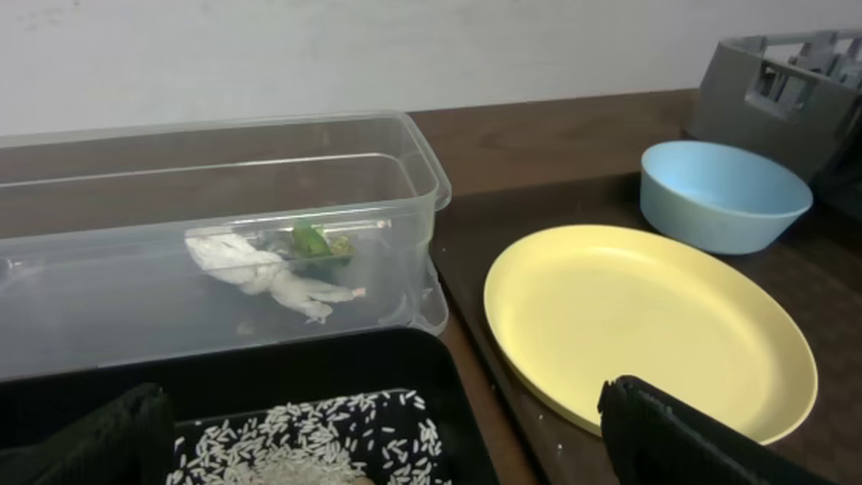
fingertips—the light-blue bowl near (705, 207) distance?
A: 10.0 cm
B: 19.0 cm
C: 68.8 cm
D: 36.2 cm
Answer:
D: 36.2 cm
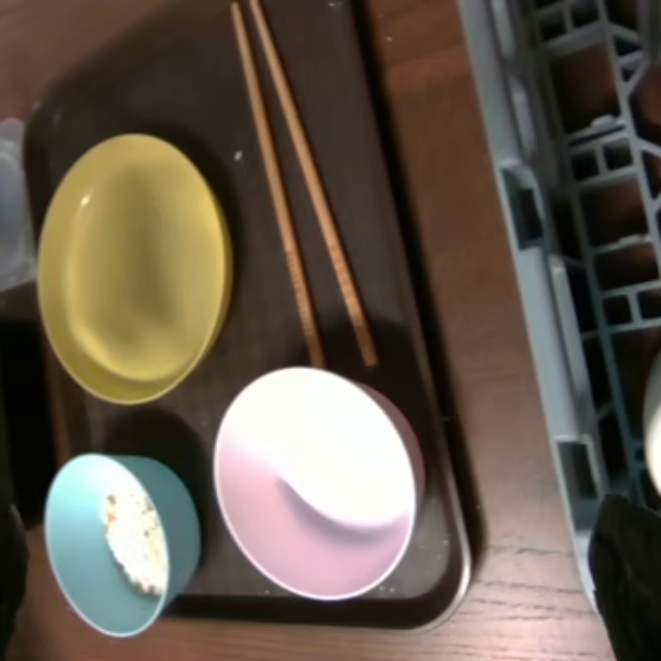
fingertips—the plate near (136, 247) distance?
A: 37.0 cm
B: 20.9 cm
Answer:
A: 37.0 cm
